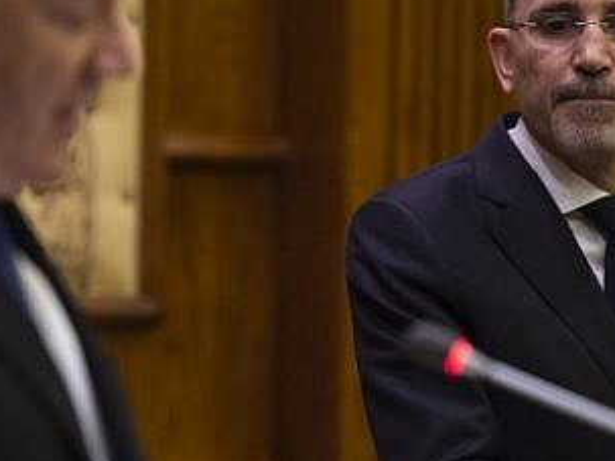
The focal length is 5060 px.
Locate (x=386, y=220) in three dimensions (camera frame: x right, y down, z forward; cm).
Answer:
(9, -1, 606)

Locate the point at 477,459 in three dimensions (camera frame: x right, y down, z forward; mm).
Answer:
(193, 259, 5719)

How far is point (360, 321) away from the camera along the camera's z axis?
6028mm

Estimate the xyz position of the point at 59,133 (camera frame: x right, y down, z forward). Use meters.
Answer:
(-0.19, -0.07, 3.86)

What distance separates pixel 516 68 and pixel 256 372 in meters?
3.78

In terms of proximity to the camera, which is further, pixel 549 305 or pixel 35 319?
pixel 549 305

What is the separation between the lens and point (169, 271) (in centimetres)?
987

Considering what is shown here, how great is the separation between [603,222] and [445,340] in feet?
5.86

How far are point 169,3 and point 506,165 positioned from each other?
11.9 feet

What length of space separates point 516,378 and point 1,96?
79 cm

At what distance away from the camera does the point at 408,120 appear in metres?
10.0

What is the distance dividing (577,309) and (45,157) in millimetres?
2183

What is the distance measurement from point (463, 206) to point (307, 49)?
3887 millimetres

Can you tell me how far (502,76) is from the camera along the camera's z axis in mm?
6461

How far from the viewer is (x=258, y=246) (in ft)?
33.0

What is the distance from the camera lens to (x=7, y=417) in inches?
142

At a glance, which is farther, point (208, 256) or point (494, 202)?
point (208, 256)

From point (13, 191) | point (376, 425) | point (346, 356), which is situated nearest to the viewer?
point (13, 191)

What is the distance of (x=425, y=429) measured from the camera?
577 cm

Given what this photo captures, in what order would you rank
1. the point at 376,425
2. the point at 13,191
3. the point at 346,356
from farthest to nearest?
the point at 346,356, the point at 376,425, the point at 13,191

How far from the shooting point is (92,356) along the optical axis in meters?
4.09

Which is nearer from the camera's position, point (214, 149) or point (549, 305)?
point (549, 305)

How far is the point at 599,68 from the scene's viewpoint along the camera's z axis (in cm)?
617
